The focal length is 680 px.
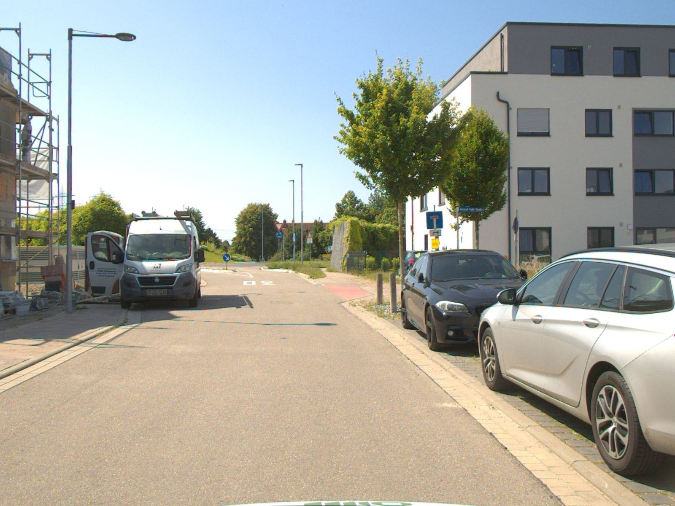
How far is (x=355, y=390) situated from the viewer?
753 cm

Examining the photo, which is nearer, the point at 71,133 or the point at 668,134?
the point at 71,133

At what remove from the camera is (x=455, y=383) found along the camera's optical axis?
7915mm

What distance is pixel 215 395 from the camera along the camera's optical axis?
23.7 feet

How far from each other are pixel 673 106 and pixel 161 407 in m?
35.1

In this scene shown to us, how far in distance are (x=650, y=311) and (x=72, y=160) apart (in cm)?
1445

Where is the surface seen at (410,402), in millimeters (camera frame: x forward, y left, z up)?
(6960, -745, -1451)

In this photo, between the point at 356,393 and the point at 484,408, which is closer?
the point at 484,408

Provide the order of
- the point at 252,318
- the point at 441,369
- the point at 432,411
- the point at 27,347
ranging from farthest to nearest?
the point at 252,318 > the point at 27,347 > the point at 441,369 > the point at 432,411

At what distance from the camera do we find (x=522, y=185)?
39.5 meters

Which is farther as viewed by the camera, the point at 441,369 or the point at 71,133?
the point at 71,133

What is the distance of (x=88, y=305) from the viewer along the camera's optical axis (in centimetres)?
1913

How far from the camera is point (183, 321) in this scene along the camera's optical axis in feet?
48.6

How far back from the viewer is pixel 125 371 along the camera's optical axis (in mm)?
8606

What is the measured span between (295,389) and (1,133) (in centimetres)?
1854

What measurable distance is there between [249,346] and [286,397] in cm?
378

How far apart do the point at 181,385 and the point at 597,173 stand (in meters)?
31.3

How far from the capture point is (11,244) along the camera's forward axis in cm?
2268

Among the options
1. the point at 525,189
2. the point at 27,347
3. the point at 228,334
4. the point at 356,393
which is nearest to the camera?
the point at 356,393

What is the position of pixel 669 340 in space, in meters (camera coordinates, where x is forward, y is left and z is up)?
(4.23, -2.03, -0.51)

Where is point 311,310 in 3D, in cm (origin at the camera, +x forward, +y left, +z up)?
(1772, 69, -142)

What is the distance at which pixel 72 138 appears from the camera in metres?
16.0

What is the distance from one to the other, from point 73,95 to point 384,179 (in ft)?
26.2
